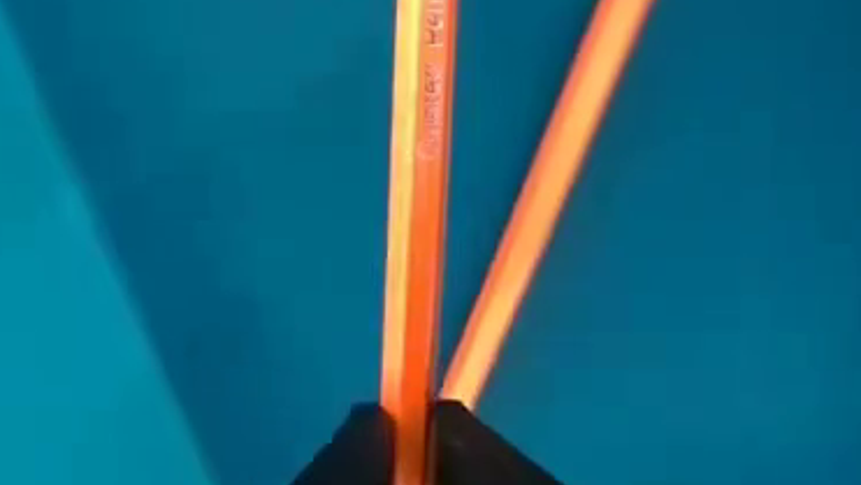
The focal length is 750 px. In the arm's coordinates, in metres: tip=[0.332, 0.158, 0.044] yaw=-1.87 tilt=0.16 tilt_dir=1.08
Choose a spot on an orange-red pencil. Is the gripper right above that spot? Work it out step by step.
Orange-red pencil: at (418, 142)
Where the gripper would land: (425, 323)
Gap right in the image ≈ 0.001 m
Gap up in the image ≈ 0.043 m
Image right, in the arm's axes = (cos(yaw), sin(yaw)) = (cos(-1.87), sin(-1.87)) = (-0.295, -0.956)
Image up, in the arm's axes = (-sin(yaw), cos(yaw)) = (0.956, -0.295)
Move = gap right * image right + gap up * image up = 0.001 * (-0.295, -0.956) + 0.043 * (0.956, -0.295) = (0.041, -0.014) m
New position = tip + move = (0.332, 0.158) + (0.041, -0.014) = (0.373, 0.144) m
Length of the move = sqrt(0.041^2 + (-0.014)^2) = 0.043 m
Lined up (within 0.02 m)? 0.043 >= 0.02, so no
